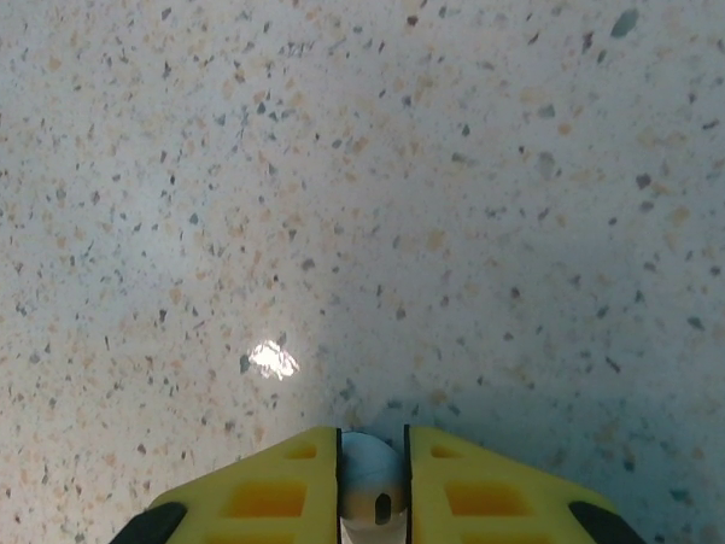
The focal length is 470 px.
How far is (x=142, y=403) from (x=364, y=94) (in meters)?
0.10

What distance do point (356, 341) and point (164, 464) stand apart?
6.3 centimetres

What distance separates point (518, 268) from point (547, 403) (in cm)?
2.6

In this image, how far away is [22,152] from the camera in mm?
146

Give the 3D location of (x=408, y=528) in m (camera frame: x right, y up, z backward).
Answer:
(0.008, -0.045, -0.082)

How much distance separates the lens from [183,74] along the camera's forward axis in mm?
124

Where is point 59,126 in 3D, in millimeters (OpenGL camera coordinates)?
(-90, 43, -140)

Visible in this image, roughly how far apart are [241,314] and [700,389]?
0.09 metres

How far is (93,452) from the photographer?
12.9cm

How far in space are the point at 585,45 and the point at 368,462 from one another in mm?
88

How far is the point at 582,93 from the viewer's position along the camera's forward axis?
0.09m

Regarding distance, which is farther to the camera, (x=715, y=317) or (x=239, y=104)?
(x=239, y=104)

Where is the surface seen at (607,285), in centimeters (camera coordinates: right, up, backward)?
(4.5, -0.2, -8.5)

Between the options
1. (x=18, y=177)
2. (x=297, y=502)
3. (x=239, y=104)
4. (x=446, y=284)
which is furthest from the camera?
(x=18, y=177)

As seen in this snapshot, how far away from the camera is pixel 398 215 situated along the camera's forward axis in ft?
0.33

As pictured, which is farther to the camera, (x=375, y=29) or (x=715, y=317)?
(x=375, y=29)

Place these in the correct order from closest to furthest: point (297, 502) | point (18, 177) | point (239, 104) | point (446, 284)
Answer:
point (297, 502) → point (446, 284) → point (239, 104) → point (18, 177)

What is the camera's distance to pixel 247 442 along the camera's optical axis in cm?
11.1

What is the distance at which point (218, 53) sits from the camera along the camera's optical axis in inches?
4.72

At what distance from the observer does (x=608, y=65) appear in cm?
8.7

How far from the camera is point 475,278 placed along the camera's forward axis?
0.308 feet

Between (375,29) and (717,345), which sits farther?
(375,29)

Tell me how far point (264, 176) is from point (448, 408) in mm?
67
